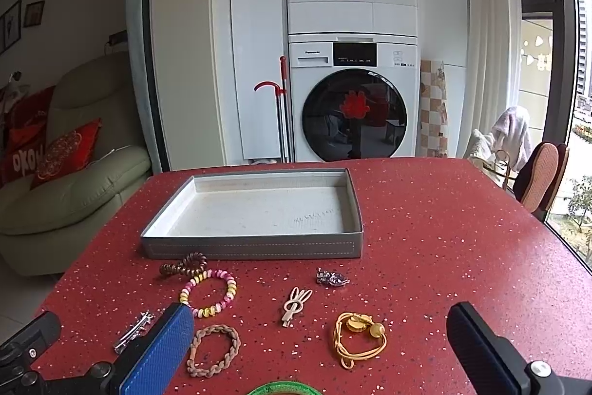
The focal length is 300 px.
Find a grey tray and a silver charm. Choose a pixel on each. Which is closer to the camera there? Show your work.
Grey tray: pixel (276, 213), depth ≈ 45.5 cm
Silver charm: pixel (333, 279), depth ≈ 32.5 cm
Depths: 32.5 < 45.5
Closer: silver charm
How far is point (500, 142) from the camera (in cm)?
85.6
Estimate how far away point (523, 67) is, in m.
1.044
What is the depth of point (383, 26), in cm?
111.9
